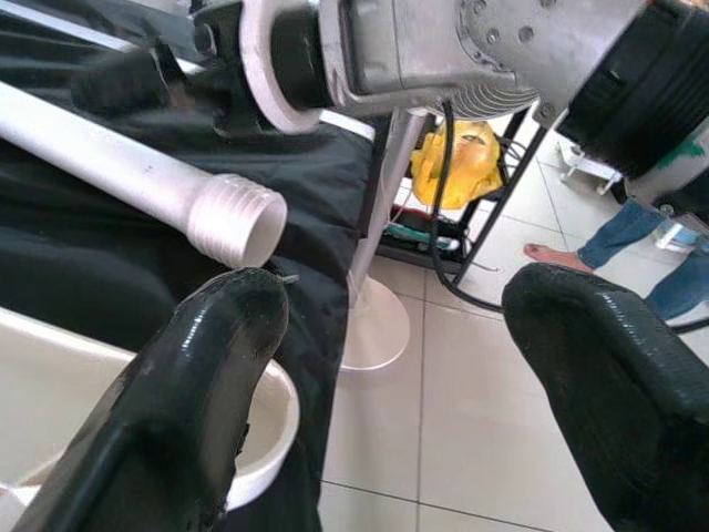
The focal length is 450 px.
[request] camera to the point at [623, 467] distance pls
[reply] around 6.4 centimeters
[request] Is the point at [571, 419] or is the point at [196, 147] the farther one from the camera?
[reply] the point at [196, 147]
[request] which is deeper the point at [328, 296] or the point at [644, 495]
[reply] the point at [328, 296]
